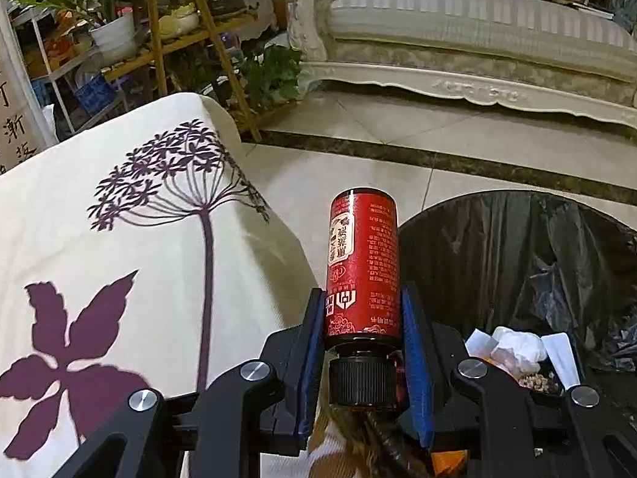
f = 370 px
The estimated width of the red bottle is 2.1 cm.
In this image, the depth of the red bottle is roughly 10.0 cm.
